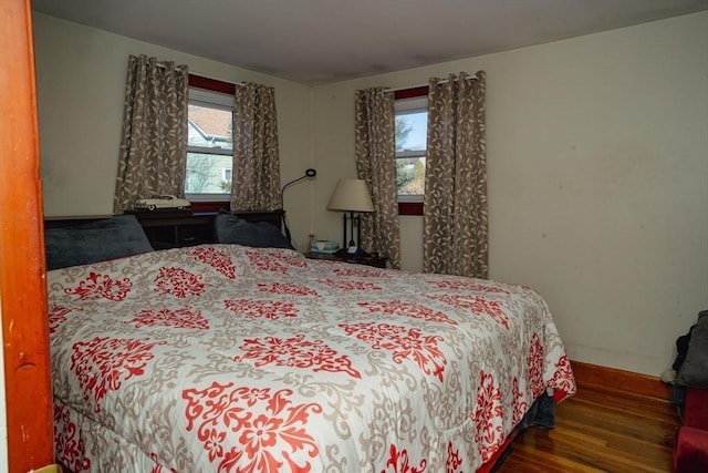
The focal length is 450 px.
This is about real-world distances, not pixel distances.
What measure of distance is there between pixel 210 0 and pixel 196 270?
1.47m

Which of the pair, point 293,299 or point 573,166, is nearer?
point 293,299

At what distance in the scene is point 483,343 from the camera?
1687mm

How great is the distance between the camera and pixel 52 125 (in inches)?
106

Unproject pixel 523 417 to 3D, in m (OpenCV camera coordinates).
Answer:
(0.79, 0.84, 2.09)

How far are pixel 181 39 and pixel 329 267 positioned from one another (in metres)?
1.85

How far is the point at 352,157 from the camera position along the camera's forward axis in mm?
4180

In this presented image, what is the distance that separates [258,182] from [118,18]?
1.53 m

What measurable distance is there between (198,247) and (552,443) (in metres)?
2.21

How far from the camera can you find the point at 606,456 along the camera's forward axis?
219cm

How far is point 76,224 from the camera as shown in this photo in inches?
101

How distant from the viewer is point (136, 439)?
1.20 metres

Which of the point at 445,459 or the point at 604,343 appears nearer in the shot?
the point at 445,459

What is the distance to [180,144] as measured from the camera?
3.24 meters

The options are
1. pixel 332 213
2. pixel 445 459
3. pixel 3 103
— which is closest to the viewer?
pixel 3 103

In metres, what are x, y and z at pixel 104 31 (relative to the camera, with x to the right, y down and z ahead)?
(-1.61, -1.32, 2.89)

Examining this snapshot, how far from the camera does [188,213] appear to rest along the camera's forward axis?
10.1 ft

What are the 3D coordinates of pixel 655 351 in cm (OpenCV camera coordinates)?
(196, 75, 292)

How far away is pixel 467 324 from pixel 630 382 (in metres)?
1.97

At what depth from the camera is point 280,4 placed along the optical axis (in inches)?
98.3

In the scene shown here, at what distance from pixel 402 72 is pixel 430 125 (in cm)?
60

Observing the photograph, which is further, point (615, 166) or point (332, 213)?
point (332, 213)

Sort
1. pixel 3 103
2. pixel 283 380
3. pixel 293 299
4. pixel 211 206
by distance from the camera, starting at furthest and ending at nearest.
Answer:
pixel 211 206, pixel 293 299, pixel 283 380, pixel 3 103
